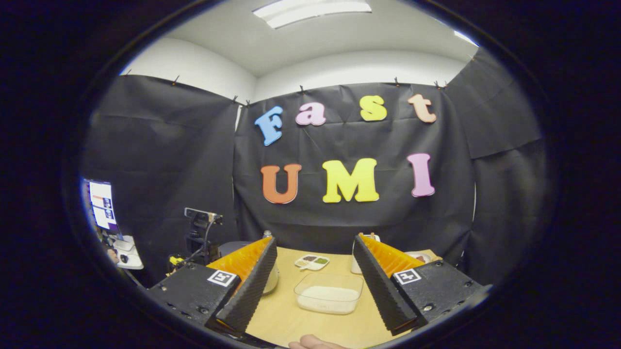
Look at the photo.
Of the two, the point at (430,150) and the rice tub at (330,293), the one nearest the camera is the rice tub at (330,293).
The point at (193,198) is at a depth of 92.5 cm.
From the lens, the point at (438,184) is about 73.4 cm away.
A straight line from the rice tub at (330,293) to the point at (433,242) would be 76.7 cm long.
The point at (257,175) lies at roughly 111.6 cm from the camera.
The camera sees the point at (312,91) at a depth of 113.1 cm.
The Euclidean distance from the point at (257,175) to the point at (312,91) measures 90.6 cm.
